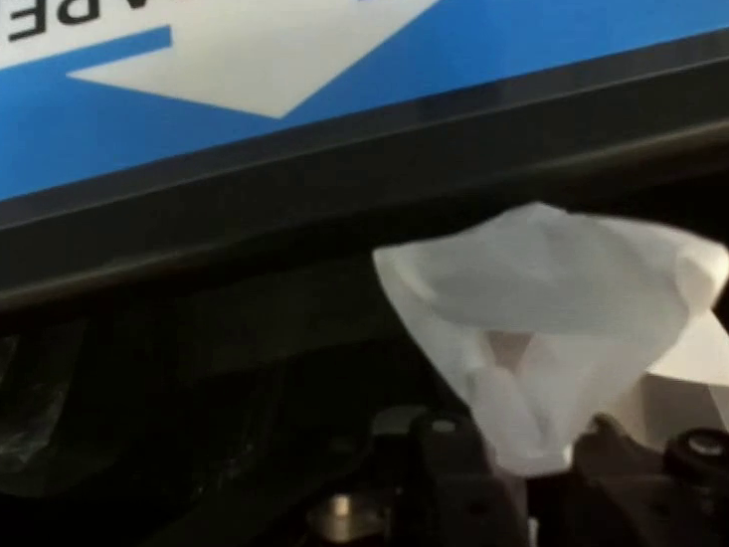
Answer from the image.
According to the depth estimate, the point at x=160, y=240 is 157 mm from the camera.
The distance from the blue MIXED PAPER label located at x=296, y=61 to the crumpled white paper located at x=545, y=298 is 79 mm.
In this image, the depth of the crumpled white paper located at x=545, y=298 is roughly 138 mm.
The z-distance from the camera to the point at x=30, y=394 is 312 mm.
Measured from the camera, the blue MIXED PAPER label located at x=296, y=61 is 169 mm away.
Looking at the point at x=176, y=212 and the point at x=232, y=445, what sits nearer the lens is the point at x=176, y=212.
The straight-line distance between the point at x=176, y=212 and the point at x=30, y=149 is 42 mm.
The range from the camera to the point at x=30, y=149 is 169 mm.
